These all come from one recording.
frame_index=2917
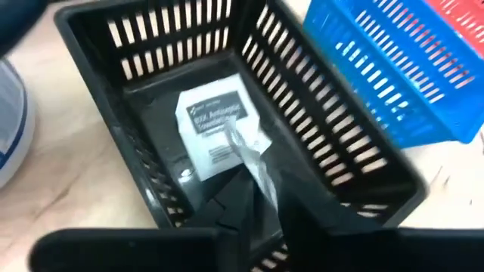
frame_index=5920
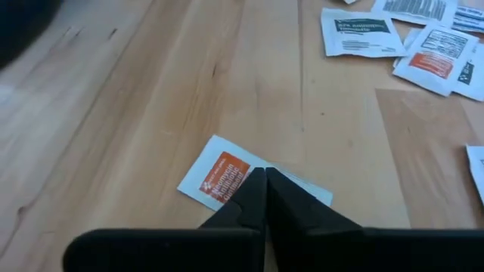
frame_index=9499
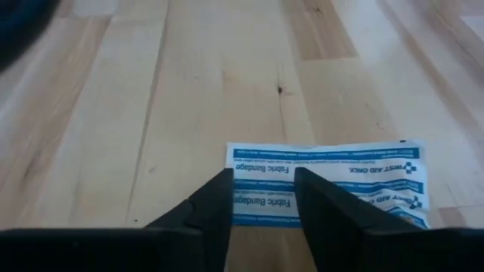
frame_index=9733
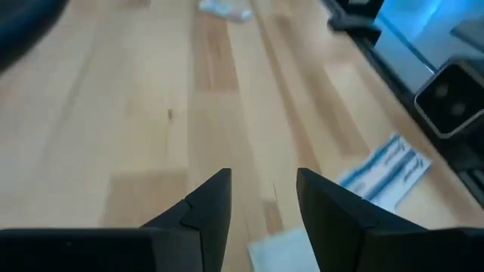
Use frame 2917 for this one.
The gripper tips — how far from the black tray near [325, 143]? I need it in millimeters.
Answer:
The fingertips are 70mm from the black tray near [325, 143].
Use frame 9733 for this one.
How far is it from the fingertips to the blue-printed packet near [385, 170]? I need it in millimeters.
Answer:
Estimated at 111mm.
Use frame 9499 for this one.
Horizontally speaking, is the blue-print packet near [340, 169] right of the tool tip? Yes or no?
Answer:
yes
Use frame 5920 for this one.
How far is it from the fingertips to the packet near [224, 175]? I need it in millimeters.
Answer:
My estimate: 22mm.
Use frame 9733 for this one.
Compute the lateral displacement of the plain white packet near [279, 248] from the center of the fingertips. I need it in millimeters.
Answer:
Roughly 10mm right for the plain white packet near [279, 248].
